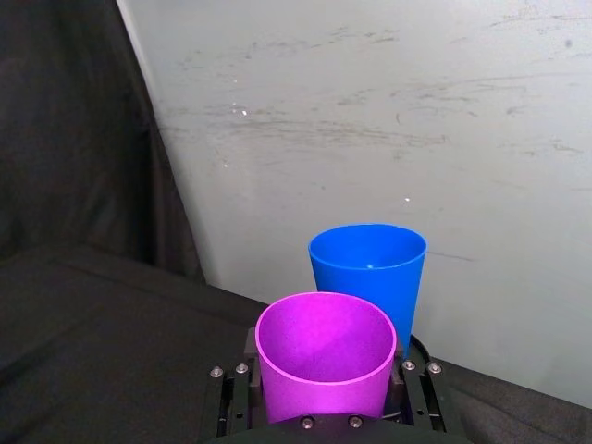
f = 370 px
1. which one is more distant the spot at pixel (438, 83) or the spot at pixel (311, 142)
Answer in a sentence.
Of the two, the spot at pixel (438, 83) and the spot at pixel (311, 142), the farther is the spot at pixel (311, 142).
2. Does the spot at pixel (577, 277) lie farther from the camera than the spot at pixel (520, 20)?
yep
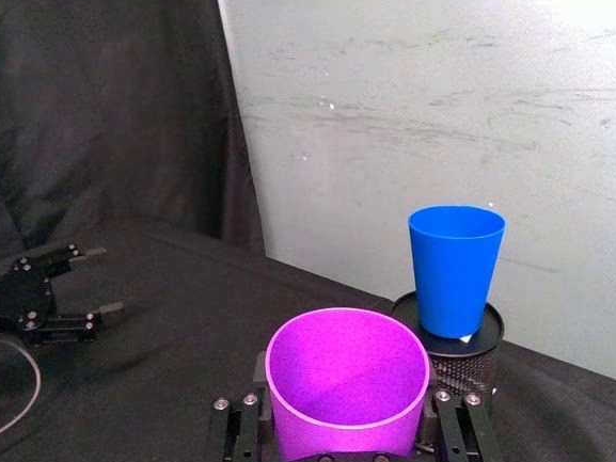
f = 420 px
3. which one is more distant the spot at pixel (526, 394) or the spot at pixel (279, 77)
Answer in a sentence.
Of the two, the spot at pixel (526, 394) and the spot at pixel (279, 77), the farther is the spot at pixel (279, 77).
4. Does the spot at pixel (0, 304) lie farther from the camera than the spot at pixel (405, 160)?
nope
